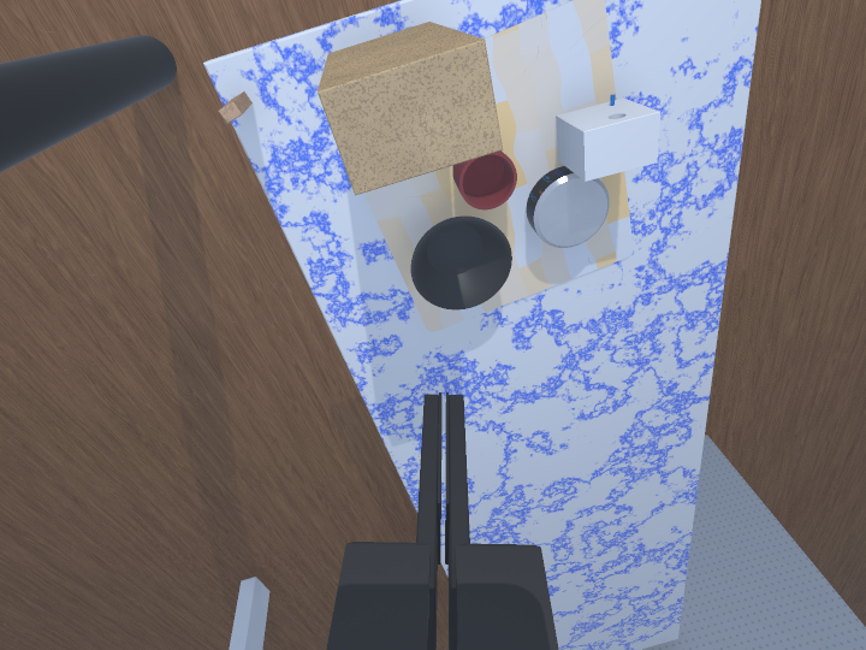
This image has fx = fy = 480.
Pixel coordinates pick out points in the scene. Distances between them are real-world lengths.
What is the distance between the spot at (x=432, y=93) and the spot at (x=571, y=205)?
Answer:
roughly 286 millimetres
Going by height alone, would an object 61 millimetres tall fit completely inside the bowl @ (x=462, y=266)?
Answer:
no
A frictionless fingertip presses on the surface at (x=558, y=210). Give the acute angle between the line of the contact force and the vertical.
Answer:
roughly 0°
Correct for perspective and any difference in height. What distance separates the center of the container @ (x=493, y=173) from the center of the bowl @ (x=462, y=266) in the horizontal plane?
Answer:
roughly 92 millimetres
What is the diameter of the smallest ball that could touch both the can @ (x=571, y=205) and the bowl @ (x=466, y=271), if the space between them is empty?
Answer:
roughly 37 millimetres
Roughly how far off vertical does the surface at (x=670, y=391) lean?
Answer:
roughly 90°
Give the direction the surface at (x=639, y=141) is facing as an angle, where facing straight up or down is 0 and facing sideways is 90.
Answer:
roughly 0°
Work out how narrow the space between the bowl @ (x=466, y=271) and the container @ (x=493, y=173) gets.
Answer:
roughly 8 millimetres
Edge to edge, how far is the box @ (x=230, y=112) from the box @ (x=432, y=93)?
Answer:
roughly 81 millimetres
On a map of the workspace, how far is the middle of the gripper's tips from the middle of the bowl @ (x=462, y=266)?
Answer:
roughly 177 millimetres
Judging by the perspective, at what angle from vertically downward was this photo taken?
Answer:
roughly 35°
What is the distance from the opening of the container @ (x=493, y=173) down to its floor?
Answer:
roughly 35 millimetres
